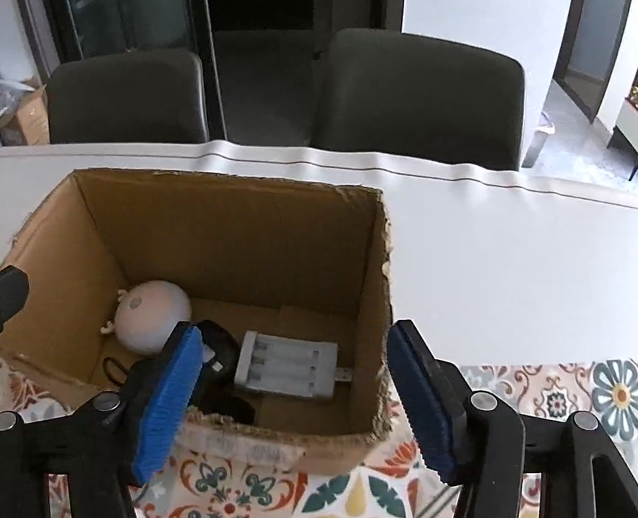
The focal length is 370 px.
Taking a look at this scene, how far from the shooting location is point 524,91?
1.799 ft

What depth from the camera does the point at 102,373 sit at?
283 millimetres

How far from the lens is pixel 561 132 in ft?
6.609

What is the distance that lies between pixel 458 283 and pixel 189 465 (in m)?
0.301

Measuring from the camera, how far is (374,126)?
63.2cm

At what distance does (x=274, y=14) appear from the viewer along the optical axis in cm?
256.9

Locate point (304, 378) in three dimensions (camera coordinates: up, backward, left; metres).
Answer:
(-0.092, -0.275, 0.010)

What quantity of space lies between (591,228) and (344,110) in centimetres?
45.6

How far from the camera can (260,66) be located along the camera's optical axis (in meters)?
2.313

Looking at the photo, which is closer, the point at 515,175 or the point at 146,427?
the point at 146,427

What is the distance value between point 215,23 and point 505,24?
256.7cm

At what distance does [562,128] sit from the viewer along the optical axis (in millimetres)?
2045

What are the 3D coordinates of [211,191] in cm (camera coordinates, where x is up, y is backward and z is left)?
(4.3, -23.1, 6.9)

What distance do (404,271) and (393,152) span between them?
1.121 ft

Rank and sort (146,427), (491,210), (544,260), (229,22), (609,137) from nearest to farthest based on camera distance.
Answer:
1. (146,427)
2. (544,260)
3. (491,210)
4. (609,137)
5. (229,22)

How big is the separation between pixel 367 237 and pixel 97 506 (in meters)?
0.218

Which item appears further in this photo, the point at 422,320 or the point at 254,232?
the point at 422,320

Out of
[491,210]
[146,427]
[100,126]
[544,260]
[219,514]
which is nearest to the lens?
[146,427]

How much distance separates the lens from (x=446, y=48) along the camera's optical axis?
549 mm

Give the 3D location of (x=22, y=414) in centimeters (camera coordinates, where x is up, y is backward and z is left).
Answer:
(-15.8, -25.0, 27.8)

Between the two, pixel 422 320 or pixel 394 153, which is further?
pixel 394 153

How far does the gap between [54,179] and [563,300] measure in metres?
0.717

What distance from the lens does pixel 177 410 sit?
0.092m
